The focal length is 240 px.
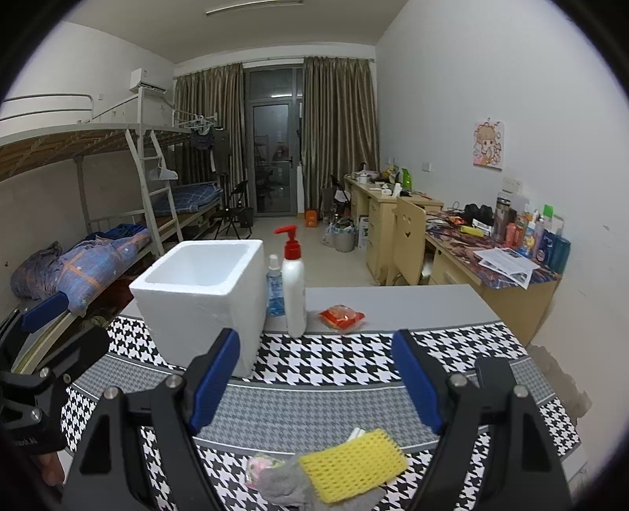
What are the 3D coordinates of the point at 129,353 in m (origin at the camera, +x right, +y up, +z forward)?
(-0.368, -0.170, 0.350)

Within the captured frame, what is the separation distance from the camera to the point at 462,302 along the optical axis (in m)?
0.514

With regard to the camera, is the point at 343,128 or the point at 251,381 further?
the point at 343,128

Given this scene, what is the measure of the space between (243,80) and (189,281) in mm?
4042

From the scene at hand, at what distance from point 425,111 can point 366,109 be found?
5.528 feet

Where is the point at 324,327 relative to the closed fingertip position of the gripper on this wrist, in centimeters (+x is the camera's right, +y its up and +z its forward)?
(1.7, -7.8, 32.8)

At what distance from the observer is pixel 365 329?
44.6 centimetres

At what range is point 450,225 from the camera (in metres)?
1.105

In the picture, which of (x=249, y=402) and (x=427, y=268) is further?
(x=427, y=268)

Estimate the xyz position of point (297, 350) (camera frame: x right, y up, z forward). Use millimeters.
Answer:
(-30, -143, 399)

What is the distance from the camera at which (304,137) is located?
332.9 cm

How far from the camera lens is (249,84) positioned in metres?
2.993

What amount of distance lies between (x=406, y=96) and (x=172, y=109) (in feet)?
11.740

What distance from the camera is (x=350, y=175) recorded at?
326.1cm

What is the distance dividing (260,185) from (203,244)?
3.729 m

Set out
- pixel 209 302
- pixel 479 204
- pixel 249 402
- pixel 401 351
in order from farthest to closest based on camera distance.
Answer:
pixel 479 204, pixel 249 402, pixel 209 302, pixel 401 351

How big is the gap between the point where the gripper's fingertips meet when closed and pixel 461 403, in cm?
8.5

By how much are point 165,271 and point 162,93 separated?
4.065m

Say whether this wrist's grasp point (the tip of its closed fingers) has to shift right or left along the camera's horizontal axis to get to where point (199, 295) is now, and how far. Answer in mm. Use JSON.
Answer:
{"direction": "left", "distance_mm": 141}

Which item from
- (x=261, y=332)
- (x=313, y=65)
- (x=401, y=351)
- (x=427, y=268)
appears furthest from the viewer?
(x=313, y=65)

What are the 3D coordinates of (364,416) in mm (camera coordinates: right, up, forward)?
(68, -203, 280)

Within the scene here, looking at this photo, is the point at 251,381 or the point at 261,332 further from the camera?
the point at 261,332

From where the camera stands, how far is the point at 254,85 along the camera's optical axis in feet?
9.952

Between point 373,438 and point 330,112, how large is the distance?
3903 mm

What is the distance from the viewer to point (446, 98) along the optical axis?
137.3cm

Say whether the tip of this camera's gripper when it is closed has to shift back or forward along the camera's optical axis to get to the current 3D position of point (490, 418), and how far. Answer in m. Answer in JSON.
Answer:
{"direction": "back", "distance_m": 0.074}

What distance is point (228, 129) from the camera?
10.421 feet
